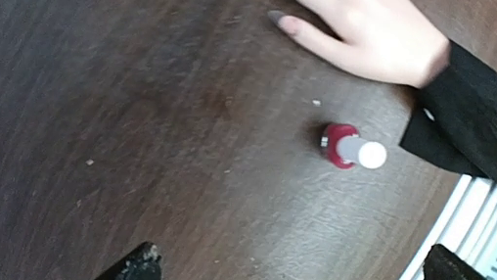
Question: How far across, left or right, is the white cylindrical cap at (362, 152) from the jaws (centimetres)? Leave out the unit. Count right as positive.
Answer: 3.8

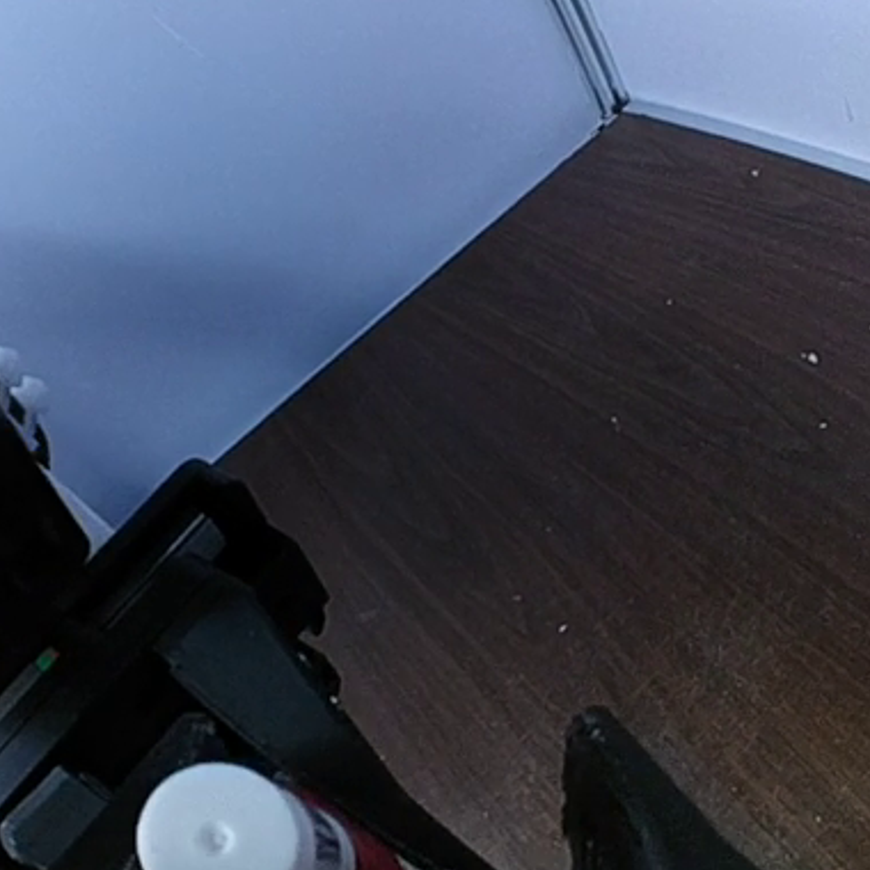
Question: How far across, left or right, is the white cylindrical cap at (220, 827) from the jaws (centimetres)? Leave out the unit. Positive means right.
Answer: -1.7

